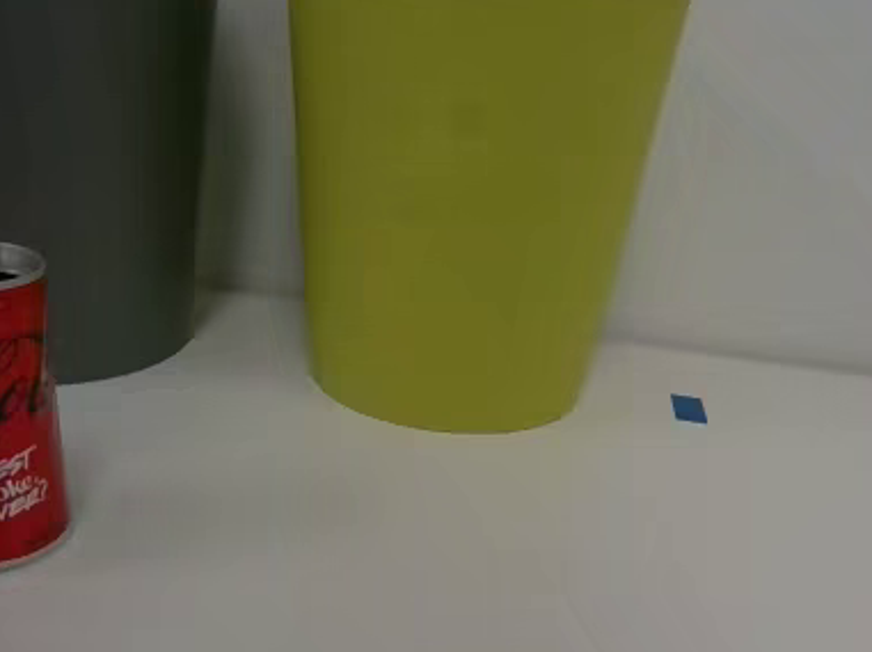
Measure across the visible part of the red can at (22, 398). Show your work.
Real size ≈ 10.9 cm
Edge pixels: (22, 248), (22, 561)
Size in pixels = 561 − 248 = 313 px
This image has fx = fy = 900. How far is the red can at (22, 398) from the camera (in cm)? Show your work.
Depth = focal length × real size / size in pixels = 900 × 10.9 / 313 = 31.3 cm
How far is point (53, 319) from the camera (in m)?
0.435
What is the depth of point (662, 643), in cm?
33.1
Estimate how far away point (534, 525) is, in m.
0.393
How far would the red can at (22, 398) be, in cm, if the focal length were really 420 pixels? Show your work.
Depth = focal length × real size / size in pixels = 420 × 10.9 / 313 = 14.6 cm
